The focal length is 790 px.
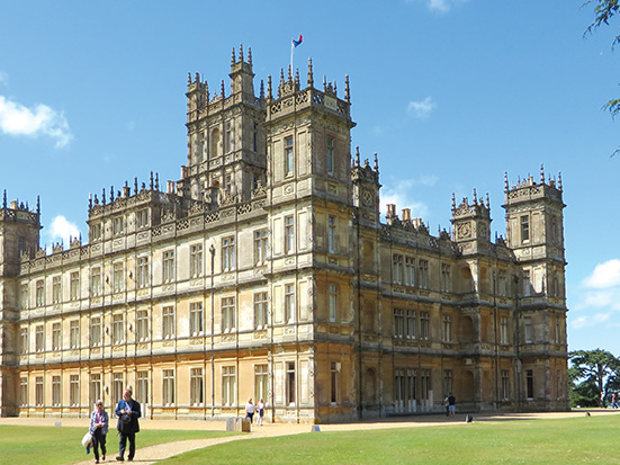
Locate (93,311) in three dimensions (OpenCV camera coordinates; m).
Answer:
(-15.61, 5.69, 56.30)

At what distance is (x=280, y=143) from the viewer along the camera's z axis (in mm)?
43165

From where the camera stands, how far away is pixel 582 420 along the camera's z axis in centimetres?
3690

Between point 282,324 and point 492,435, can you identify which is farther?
point 282,324

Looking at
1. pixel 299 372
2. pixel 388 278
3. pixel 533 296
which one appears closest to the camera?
pixel 299 372

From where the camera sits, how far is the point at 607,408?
70.2 meters

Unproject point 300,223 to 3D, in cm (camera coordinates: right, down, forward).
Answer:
(-48, -47, 4121)

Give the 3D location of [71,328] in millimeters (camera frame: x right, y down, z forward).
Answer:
(-17938, 7189, 58509)

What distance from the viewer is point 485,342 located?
5413cm

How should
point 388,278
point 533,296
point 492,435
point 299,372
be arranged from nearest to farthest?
point 492,435, point 299,372, point 388,278, point 533,296

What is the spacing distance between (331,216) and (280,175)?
367cm

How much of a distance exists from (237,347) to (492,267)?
20528mm

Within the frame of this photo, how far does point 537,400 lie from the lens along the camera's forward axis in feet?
187

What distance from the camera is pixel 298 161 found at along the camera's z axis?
41.8 metres

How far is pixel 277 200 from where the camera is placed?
4268cm

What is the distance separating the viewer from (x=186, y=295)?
49385 millimetres

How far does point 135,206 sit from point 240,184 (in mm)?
8159

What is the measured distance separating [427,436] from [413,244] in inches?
989

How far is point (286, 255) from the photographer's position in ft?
137

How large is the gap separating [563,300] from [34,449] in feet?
143

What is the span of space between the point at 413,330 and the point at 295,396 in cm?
1242

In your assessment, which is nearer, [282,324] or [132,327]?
[282,324]
